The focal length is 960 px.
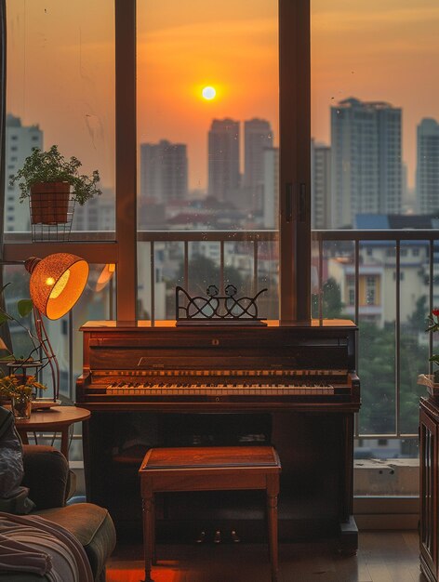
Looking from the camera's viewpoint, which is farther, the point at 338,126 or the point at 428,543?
the point at 338,126

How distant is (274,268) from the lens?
4637 mm

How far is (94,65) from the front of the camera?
4.59 meters

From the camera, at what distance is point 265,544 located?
4.18 meters

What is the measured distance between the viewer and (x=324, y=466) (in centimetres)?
412

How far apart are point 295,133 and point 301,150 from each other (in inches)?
3.3

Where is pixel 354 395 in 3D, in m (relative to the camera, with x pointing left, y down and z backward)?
(-0.55, 0.43, -3.94)

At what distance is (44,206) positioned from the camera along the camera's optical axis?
437 cm

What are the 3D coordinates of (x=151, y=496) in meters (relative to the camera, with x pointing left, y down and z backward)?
(0.26, 0.78, -3.65)

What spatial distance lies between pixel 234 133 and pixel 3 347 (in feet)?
5.07

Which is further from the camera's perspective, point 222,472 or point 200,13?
point 200,13

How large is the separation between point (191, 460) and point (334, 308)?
1.30m

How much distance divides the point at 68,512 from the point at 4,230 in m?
1.81

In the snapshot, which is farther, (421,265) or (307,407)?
(421,265)

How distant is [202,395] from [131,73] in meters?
1.61

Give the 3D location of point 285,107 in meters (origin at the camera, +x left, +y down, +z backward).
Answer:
(-0.31, -0.86, -4.54)

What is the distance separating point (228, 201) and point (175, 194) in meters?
0.26

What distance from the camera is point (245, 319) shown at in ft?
13.8

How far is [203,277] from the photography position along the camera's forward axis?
15.4 ft

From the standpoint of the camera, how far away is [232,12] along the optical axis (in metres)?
4.60

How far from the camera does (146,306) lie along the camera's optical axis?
184 inches
